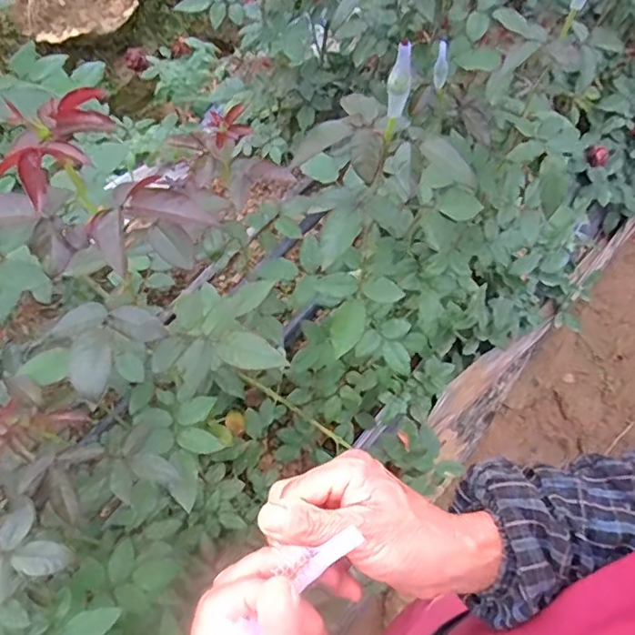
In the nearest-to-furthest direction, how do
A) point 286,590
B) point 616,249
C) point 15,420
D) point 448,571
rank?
point 286,590, point 448,571, point 15,420, point 616,249

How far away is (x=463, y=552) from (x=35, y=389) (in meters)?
0.344

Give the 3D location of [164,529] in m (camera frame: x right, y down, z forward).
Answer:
(-0.177, 0.246, 0.674)

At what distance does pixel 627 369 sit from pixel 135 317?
1.344 metres

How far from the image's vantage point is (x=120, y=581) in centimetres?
63.2

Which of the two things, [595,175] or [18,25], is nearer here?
[595,175]

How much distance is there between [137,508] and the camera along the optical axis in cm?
66.5

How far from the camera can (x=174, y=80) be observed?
1.402 meters

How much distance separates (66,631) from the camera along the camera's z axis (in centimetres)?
53.6

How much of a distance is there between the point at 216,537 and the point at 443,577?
502 millimetres

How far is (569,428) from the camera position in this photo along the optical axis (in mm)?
1351

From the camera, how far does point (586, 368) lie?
1.405 metres

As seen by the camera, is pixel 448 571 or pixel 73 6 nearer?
pixel 448 571

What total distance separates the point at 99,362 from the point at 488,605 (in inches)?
11.10

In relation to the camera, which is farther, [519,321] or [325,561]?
[519,321]

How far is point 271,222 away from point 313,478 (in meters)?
0.438

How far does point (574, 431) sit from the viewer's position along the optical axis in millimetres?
1350

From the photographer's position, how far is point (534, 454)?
4.364 feet

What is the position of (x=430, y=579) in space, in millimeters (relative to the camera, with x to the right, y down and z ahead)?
(61, 141, 312)

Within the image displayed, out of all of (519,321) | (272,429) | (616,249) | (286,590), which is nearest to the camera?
(286,590)

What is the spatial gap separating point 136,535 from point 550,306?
1.012 m

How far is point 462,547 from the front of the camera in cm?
31.4

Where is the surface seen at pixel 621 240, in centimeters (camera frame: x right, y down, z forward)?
(79.4, -20.1, 152.0)
